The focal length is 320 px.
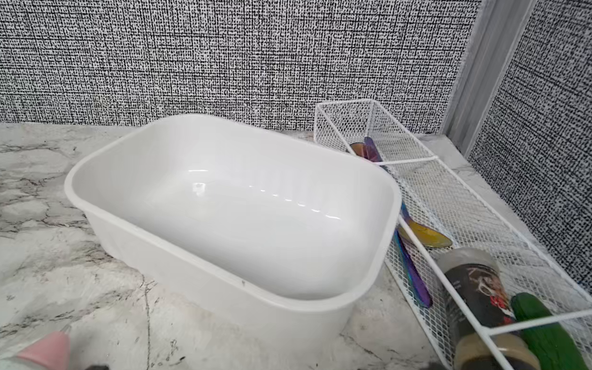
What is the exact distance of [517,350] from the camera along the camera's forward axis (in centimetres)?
18.2

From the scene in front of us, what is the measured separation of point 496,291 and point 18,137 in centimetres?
55.5

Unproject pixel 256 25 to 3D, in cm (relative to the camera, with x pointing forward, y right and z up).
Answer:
(42.4, -5.4, 19.1)

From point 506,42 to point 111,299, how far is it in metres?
0.520

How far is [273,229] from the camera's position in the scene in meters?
0.301

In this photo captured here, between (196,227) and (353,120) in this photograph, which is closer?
(196,227)

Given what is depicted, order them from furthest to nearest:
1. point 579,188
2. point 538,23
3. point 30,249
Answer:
point 538,23 → point 579,188 → point 30,249

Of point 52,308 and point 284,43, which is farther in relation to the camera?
point 284,43

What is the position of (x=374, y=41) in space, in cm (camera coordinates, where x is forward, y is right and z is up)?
(44.6, 10.0, 17.5)

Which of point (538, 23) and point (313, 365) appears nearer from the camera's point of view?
point (313, 365)

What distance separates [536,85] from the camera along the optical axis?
399 mm

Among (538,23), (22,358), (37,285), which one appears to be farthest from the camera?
(538,23)

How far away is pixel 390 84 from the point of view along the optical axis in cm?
47.6

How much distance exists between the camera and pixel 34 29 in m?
0.400

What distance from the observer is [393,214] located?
0.233 metres

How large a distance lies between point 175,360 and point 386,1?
1.425 feet

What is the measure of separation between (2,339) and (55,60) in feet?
1.207

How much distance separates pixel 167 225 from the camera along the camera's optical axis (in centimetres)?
29.3

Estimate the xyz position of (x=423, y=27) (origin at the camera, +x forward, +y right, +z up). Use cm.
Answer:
(44.3, 16.1, 18.8)

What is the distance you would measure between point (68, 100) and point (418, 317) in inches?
20.04

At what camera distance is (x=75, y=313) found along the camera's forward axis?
212 millimetres

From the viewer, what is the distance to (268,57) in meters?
0.443

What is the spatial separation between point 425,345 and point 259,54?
0.371m
